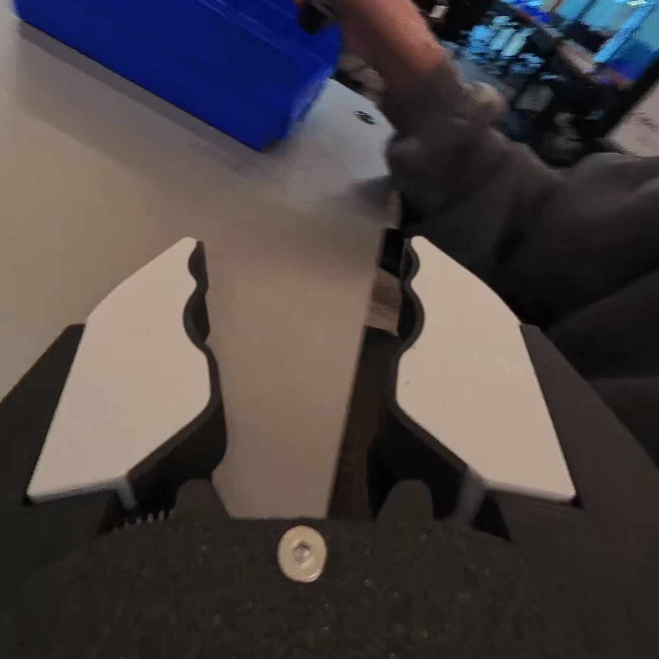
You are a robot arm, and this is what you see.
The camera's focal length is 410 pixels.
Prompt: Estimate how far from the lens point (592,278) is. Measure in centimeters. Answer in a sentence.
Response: Point (592,278) sits 34.3 centimetres from the camera.

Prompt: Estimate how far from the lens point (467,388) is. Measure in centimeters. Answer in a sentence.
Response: The z-distance from the camera to point (467,388) is 7.9 centimetres.

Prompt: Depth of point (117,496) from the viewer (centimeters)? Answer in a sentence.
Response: The photo places point (117,496) at a depth of 6.3 centimetres.

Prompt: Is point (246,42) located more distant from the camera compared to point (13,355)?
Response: Yes

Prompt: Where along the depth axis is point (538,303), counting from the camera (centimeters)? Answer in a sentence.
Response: Point (538,303) has a depth from the camera of 38.1 centimetres.

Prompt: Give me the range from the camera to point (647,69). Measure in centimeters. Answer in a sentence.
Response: The camera's distance to point (647,69) comes out to 51.1 centimetres.

